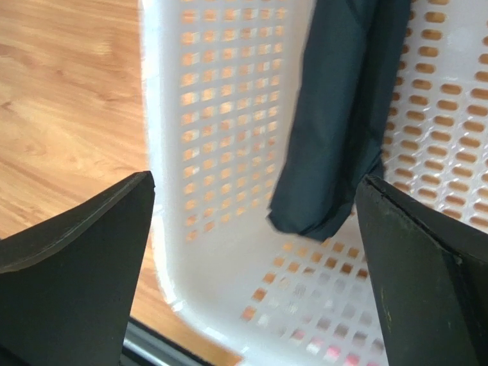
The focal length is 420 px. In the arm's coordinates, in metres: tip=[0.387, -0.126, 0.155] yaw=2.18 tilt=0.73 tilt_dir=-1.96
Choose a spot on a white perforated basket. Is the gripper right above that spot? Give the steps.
White perforated basket: at (166, 144)
Going straight down, the gripper lands at: (328, 120)
Error right in the image ≈ -0.070 m
Error up in the image ≈ -0.007 m
Image right, in the arm's axes = (cos(yaw), sin(yaw)) = (cos(2.18), sin(2.18)) = (-0.572, 0.820)
Image up, in the arm's axes = (-sin(yaw), cos(yaw)) = (-0.820, -0.572)
Move = error right × image right + error up × image up = -0.070 × (-0.572, 0.820) + (-0.007) × (-0.820, -0.572) = (0.046, -0.053) m
Target = tip + move = (0.387, -0.126) + (0.046, -0.053) = (0.433, -0.179) m
Distance to move = √(0.046² + (-0.053)²) = 0.070 m
Lined up (within 0.02 m)? 0.070 ≥ 0.02, so no
